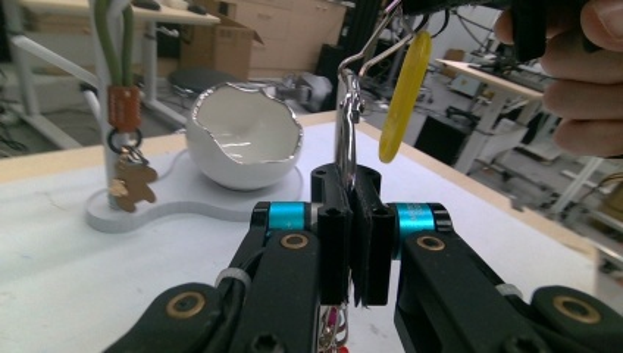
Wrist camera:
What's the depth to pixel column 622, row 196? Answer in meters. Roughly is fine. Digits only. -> 2.09
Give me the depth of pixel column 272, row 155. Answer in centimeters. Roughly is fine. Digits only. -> 42
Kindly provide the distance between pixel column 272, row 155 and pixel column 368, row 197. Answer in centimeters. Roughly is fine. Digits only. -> 34
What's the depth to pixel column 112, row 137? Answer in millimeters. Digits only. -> 259
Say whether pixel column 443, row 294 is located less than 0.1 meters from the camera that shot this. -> yes
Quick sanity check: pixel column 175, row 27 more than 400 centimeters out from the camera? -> no
